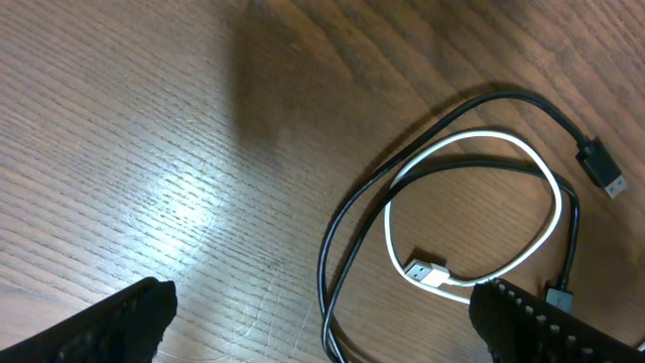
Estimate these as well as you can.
Side of the white plug at (x=430, y=273) with respect to the end effector: left or right?
Answer:
Right
Tell me the along-axis distance from the gripper's tips to the white plug at (x=430, y=273).
Answer:
8.5cm
